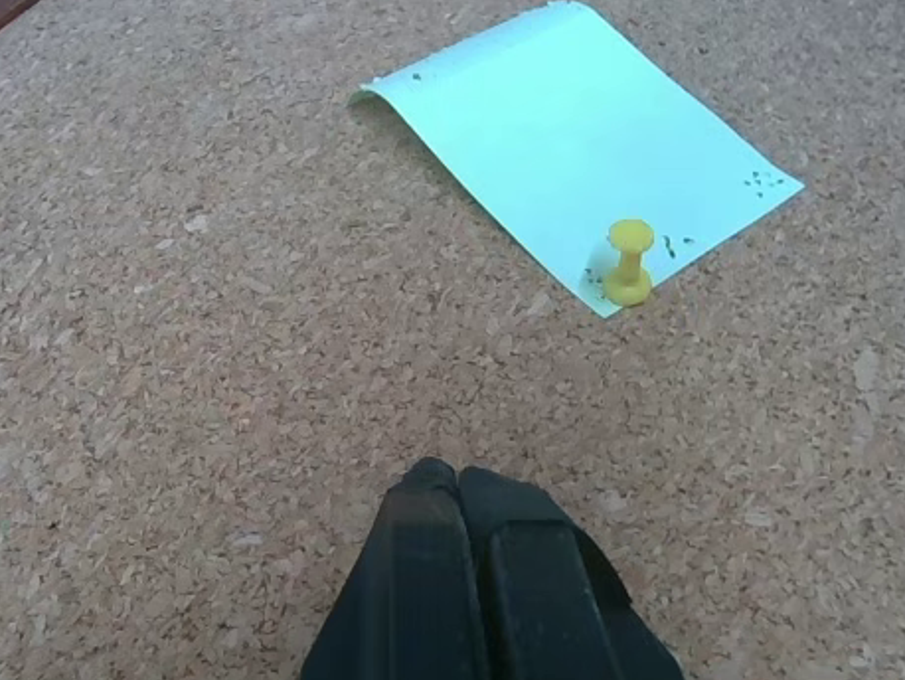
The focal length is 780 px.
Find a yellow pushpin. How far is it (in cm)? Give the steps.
Location: (629, 285)
Opposite edges: (626, 305), (629, 220)
Span in pixels = √((629 − 626)² + (305 − 220)²) = 85 px
Real span ≈ 1.3 cm
Distance from the camera = focal length × real span / span in pixels = 780 × 1.3 / 85 = 11.9 cm
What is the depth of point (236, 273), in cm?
13.1
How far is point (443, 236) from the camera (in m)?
0.134
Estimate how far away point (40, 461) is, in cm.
11.3
